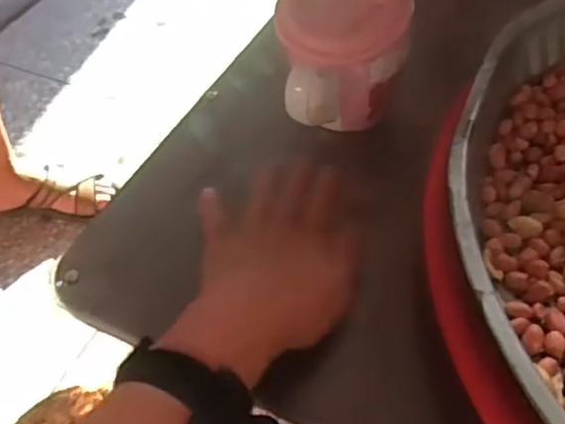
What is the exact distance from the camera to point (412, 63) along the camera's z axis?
55.8cm

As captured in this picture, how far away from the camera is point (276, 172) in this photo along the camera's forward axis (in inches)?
17.64

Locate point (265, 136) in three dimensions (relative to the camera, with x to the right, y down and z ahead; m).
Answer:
(-0.013, -0.056, 0.475)

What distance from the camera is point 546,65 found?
47.4cm

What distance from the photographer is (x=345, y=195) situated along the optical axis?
43.1 cm

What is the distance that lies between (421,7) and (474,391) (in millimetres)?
414

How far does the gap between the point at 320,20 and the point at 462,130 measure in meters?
0.116

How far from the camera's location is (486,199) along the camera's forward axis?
1.344 ft

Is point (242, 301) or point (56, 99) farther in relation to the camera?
point (56, 99)

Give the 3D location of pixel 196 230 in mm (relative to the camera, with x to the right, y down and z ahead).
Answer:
(-57, 12, 428)

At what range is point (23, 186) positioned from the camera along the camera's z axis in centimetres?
120.0

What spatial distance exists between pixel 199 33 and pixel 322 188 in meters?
1.287

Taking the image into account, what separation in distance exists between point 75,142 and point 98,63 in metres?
0.264

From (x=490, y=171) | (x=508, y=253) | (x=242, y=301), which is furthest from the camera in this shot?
(x=490, y=171)

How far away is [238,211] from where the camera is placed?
1.381 feet

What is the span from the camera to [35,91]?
1.488m

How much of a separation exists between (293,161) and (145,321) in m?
0.151

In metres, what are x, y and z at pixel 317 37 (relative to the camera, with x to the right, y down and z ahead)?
(0.022, -0.112, 0.404)

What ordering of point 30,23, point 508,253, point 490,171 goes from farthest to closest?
point 30,23, point 490,171, point 508,253

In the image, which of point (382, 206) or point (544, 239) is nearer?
point (544, 239)

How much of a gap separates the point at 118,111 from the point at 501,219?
118.3cm

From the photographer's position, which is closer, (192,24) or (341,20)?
(341,20)

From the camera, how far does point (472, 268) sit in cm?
31.5
